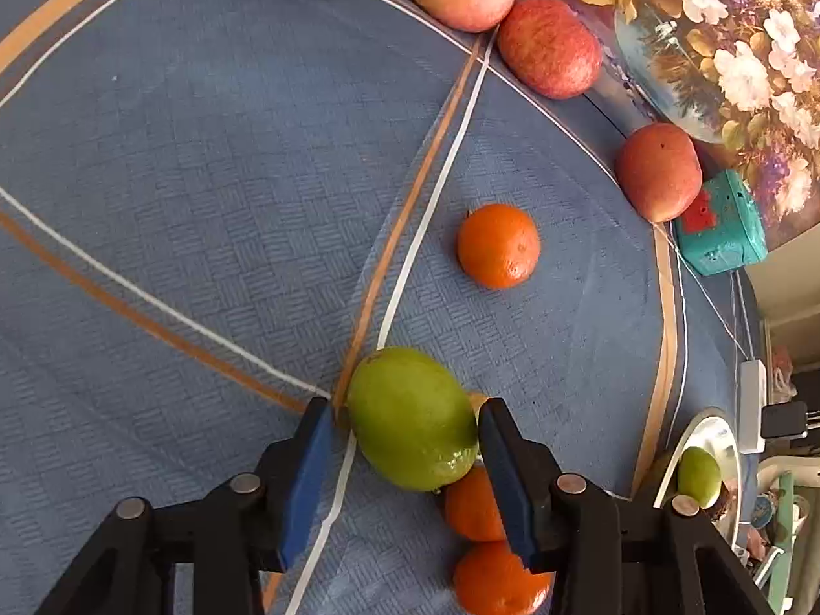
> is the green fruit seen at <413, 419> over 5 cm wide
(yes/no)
no
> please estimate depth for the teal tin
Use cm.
26.0 cm
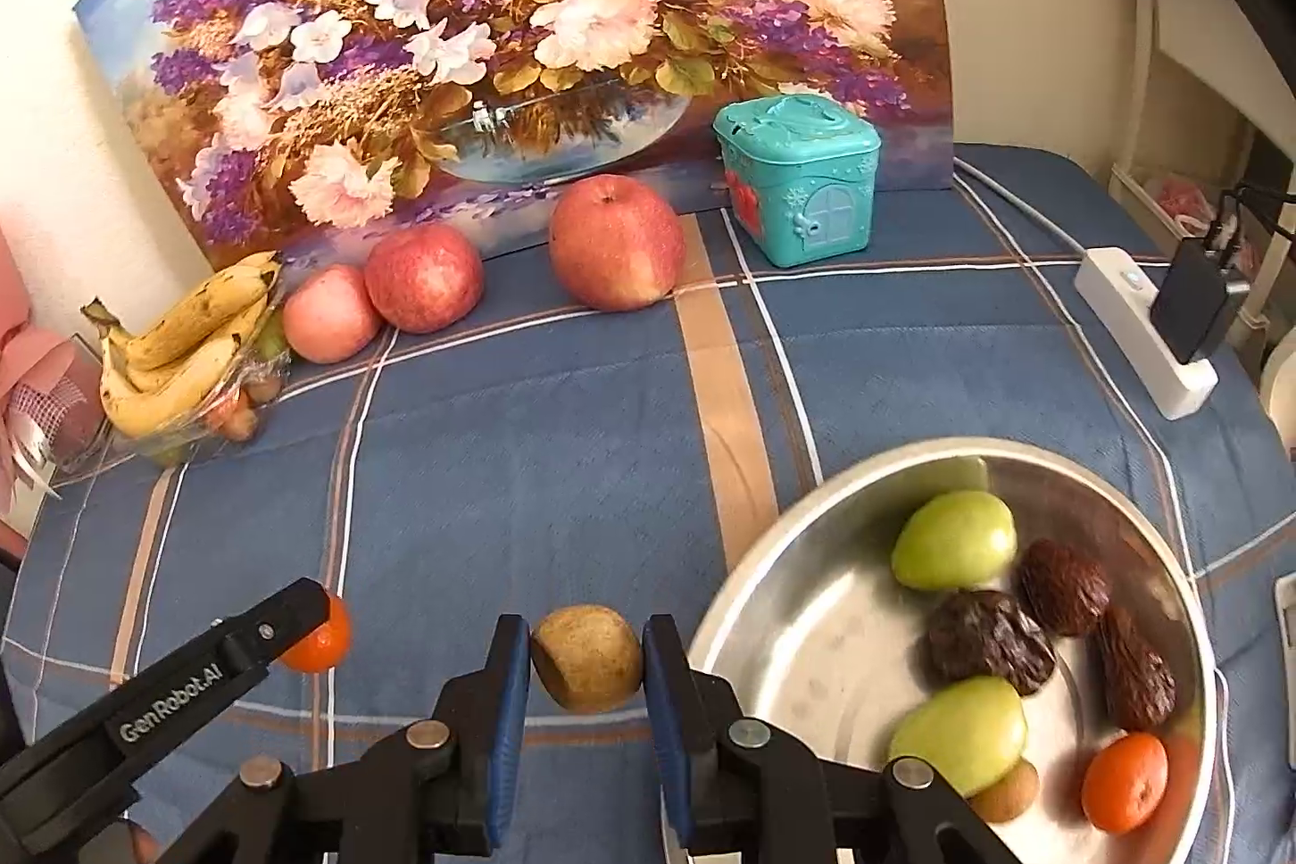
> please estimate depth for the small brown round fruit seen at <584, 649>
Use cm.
10.8 cm
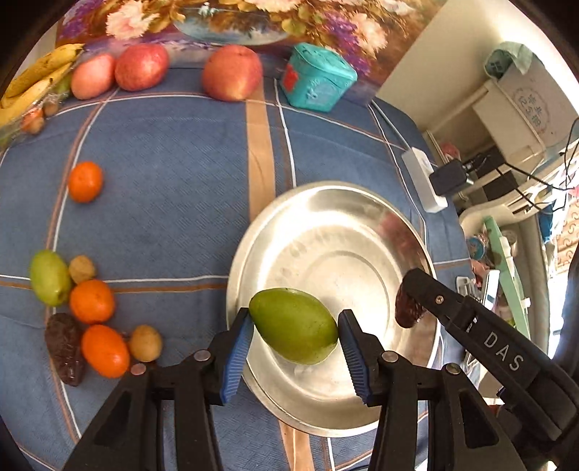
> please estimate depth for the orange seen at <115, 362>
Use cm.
9.3 cm
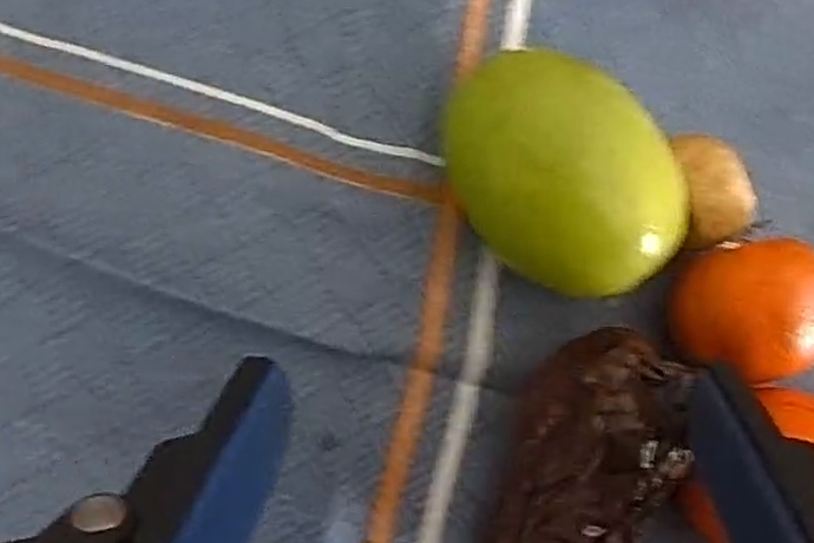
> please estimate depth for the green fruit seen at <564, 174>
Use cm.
11.9 cm
